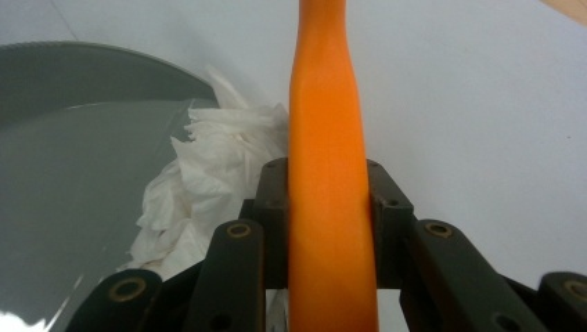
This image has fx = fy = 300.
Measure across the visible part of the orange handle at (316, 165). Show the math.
True size ≈ 2.2 cm
Opposite edges: (290, 167), (366, 164)
Size in pixels = √((366 - 290)² + (167 - 164)²) = 76 px
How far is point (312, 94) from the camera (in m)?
0.096
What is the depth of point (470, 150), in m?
0.176
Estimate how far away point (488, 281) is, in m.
0.054
